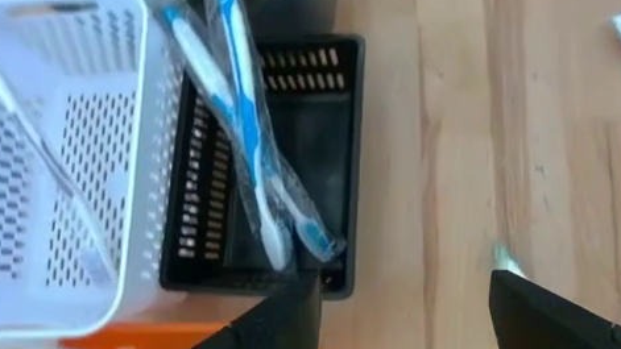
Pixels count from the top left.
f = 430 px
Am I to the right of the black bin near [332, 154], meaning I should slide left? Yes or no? yes
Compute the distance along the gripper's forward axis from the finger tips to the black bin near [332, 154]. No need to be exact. 8 in ahead.
